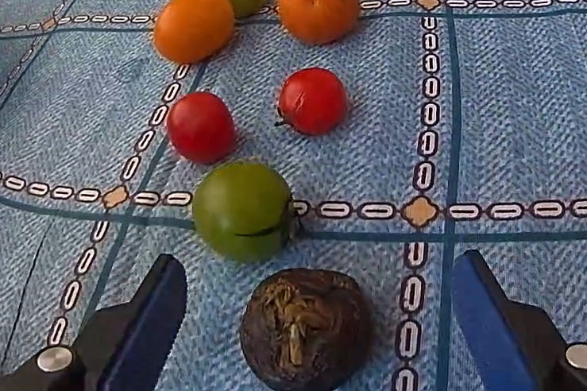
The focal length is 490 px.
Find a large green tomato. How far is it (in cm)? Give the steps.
Position in the image: (243, 210)
Endpoints: (238, 161), (245, 263)
Span in pixels = sqrt((245 - 238)^2 + (263 - 161)^2) = 102 px
Physical span ≈ 3.4 cm
Distance from the camera = focal length * physical span / span in pixels = 490 * 3.4 / 102 = 16.3 cm
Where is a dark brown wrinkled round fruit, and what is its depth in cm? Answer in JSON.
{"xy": [307, 339], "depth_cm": 12.6}
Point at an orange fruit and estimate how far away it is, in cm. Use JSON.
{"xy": [193, 24], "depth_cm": 23.5}
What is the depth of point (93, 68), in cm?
26.1
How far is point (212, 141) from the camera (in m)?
0.193
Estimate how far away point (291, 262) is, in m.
0.168
